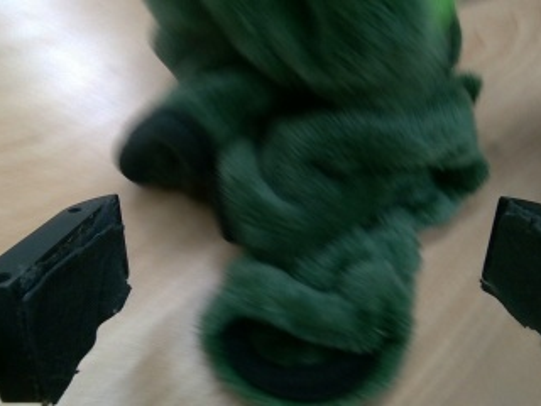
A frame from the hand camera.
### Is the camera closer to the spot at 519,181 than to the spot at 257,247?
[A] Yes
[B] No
B

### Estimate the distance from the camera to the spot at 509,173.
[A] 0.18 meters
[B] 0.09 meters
A

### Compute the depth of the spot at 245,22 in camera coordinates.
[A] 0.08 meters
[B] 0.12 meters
B

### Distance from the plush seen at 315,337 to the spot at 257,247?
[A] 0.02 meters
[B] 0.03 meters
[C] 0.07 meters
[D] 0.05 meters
B

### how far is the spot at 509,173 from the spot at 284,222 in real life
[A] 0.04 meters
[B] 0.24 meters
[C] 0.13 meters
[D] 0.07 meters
C

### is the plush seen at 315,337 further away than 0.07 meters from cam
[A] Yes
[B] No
A

